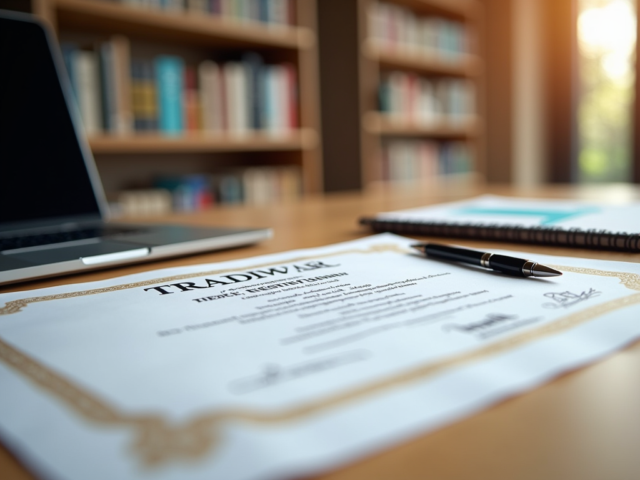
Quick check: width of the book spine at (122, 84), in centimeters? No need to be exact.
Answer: Just about 4 cm.
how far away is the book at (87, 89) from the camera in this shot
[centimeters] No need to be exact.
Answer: Around 228 cm.
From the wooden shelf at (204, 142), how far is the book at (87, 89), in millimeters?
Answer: roughly 393 mm
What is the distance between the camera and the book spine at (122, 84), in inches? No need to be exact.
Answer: Close to 92 in.
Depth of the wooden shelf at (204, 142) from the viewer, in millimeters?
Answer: The wooden shelf at (204, 142) sits about 2550 mm away.
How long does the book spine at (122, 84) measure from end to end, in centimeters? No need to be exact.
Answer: It measures roughly 26 cm.
